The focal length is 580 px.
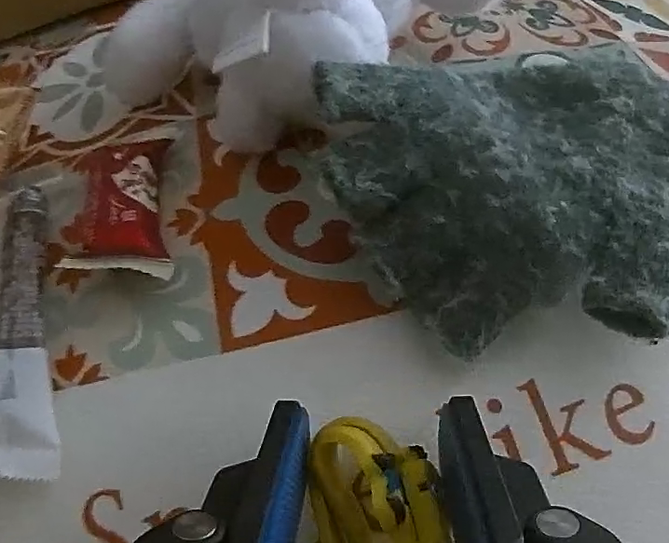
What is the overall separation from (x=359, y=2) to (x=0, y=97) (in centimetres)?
14.1

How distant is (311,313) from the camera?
15.5cm

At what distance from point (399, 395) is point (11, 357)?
105 mm

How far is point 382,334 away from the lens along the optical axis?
5.89 inches

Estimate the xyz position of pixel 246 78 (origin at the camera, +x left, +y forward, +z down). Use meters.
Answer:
(0.026, 0.161, -0.056)

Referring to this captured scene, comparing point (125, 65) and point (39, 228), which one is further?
point (125, 65)

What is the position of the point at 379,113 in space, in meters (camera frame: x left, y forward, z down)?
(-0.011, 0.144, -0.041)

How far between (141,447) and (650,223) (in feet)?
0.463

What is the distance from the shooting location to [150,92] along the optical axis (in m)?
0.205

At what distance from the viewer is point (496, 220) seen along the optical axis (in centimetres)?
13.3

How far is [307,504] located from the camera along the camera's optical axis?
124mm

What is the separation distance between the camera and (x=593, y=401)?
0.132m

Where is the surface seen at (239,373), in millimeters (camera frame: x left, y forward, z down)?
(25, 147, 27)

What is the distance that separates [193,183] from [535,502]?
0.148 meters

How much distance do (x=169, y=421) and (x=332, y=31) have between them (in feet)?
0.376

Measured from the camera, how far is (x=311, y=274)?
0.163 metres

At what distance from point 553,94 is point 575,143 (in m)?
0.027

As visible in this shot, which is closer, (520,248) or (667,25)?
(520,248)

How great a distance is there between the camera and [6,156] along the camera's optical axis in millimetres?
189

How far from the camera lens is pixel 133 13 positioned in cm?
19.2

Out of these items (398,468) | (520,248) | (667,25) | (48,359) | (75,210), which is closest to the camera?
(398,468)

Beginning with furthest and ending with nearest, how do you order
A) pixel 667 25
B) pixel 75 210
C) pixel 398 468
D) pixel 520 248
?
1. pixel 667 25
2. pixel 75 210
3. pixel 520 248
4. pixel 398 468

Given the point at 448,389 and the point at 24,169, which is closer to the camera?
the point at 448,389
